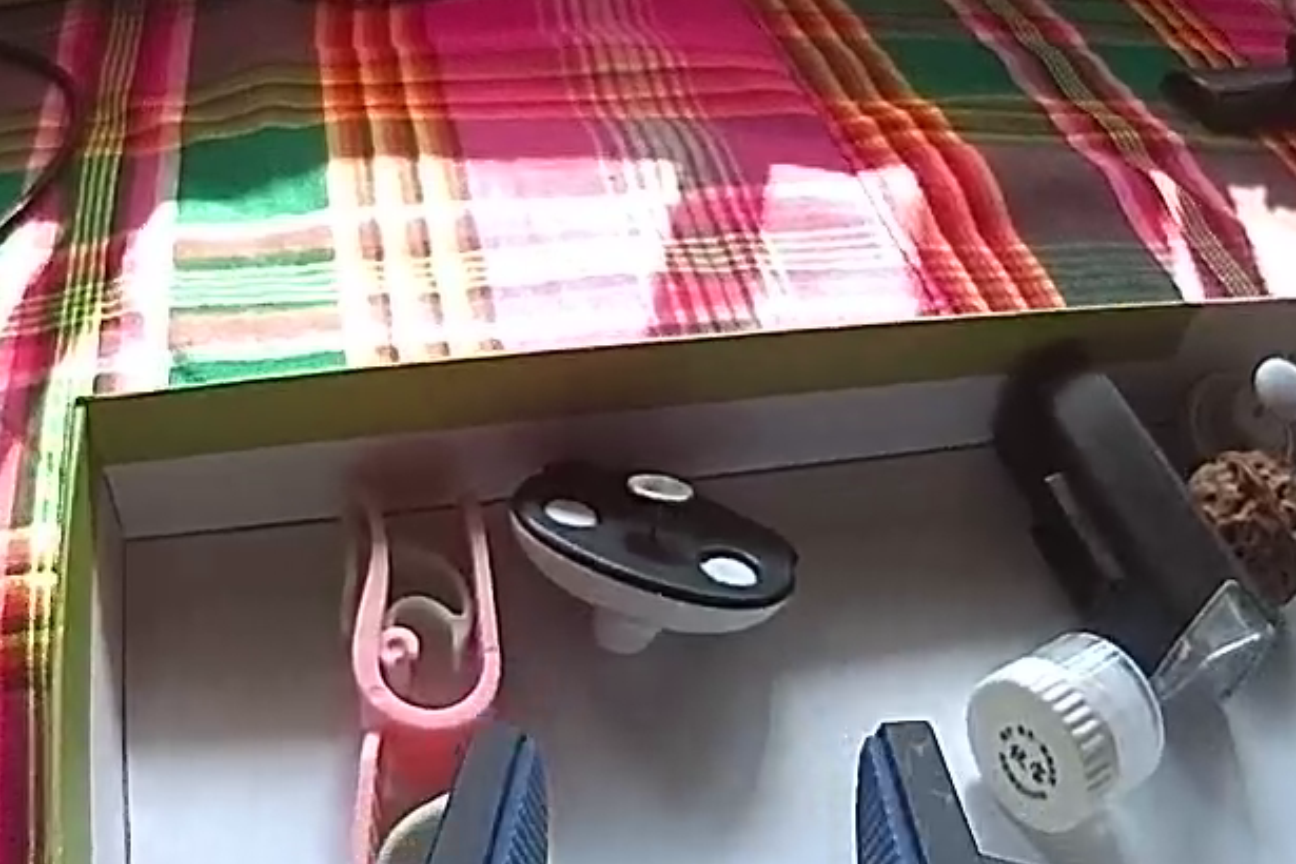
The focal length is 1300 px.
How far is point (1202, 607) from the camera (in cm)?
19.9
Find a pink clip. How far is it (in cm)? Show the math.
Pixel: (420, 603)
Opposite edges: (355, 688), (498, 685)
Size in the image = √((498 − 355)² + (688 − 685)²) = 143 px
Physical size ≈ 2.1 cm
Depth = focal length × physical size ÷ size in the image = 1300 × 2.1 ÷ 143 = 19.1 cm
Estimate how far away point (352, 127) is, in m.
0.294
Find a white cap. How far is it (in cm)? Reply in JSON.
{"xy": [1065, 728], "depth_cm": 18.0}
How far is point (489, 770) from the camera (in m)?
0.110
